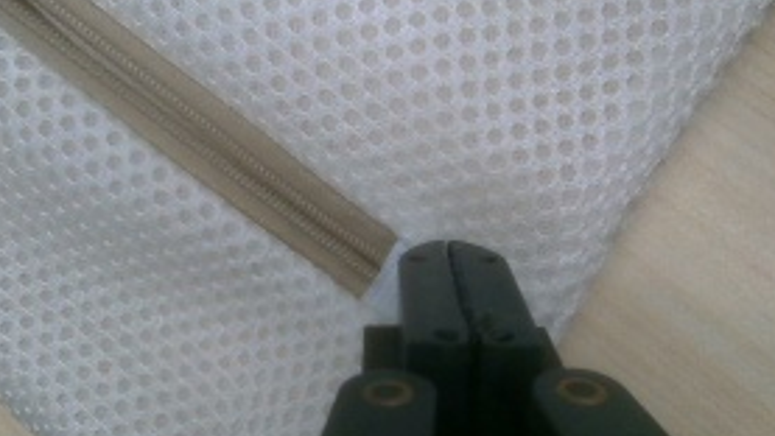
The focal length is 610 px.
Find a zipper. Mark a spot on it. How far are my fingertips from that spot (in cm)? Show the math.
Where the fingertips would meet: pixel (438, 300), depth ≈ 11.2 cm
Zipper: pixel (85, 43), depth ≈ 11.6 cm
Ahead = object depth - fingertip depth = 11.6 - 11.2 = 0.4 cm
Right of the fingertips ≈ -6.8 cm
Down from the fingertips ≈ -4.9 cm
Straight-line distance = sqrt(ahead^2 + right^2 + down^2) = sqrt(0.4^2 + (-6.8)^2 + (-4.9)^2) = 8.4 cm
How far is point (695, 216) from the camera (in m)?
0.105
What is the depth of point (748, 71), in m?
0.104
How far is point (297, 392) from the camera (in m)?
0.101
